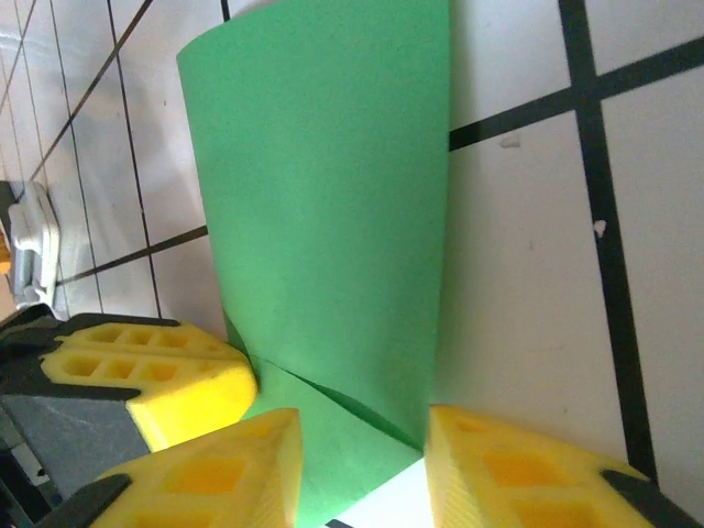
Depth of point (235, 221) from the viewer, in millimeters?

about 144 mm

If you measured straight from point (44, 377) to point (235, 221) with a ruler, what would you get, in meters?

about 0.073 m

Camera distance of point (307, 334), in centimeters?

about 12.7 cm

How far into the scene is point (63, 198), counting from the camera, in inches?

about 12.7 in

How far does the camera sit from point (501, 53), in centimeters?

about 8.0 cm

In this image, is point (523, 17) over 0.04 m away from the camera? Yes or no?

yes

